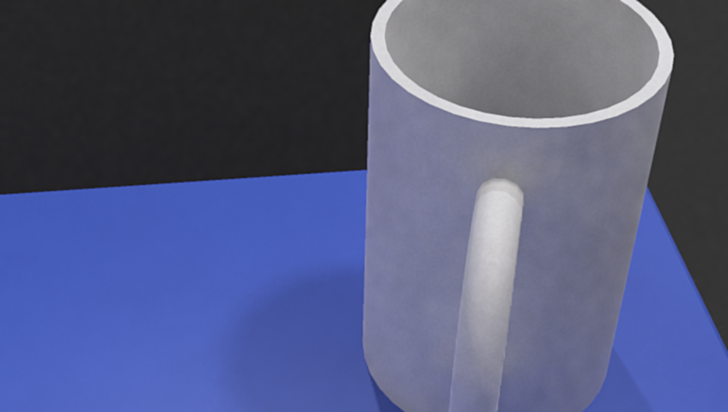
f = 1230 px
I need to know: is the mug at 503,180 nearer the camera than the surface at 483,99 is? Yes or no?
Yes

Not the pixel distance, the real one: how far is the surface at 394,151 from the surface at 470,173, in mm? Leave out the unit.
21

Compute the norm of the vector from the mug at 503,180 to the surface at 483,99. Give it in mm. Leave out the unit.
69

